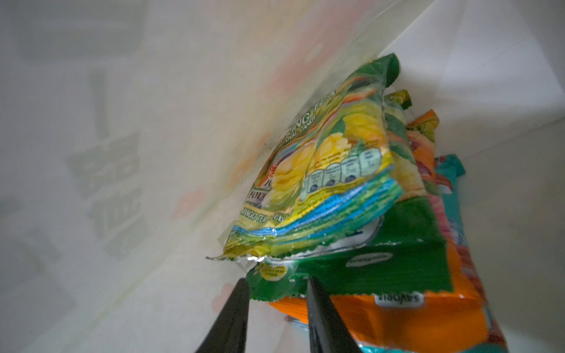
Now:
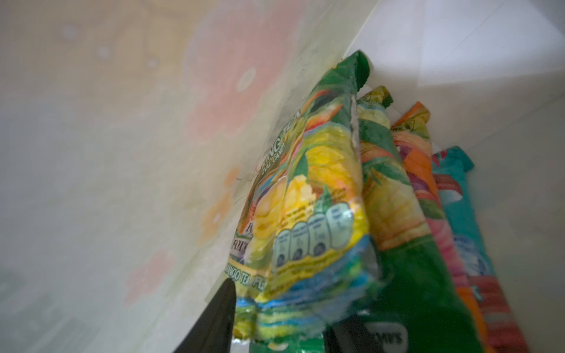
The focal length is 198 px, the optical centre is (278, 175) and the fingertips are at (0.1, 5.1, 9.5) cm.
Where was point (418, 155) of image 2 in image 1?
[425, 150]
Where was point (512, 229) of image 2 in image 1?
[488, 225]
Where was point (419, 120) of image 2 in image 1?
[429, 125]
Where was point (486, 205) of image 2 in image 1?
[470, 203]
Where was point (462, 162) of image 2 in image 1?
[456, 168]
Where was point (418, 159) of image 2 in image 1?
[424, 153]
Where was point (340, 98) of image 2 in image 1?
[375, 85]
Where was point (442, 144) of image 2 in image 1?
[442, 151]
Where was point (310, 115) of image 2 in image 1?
[348, 92]
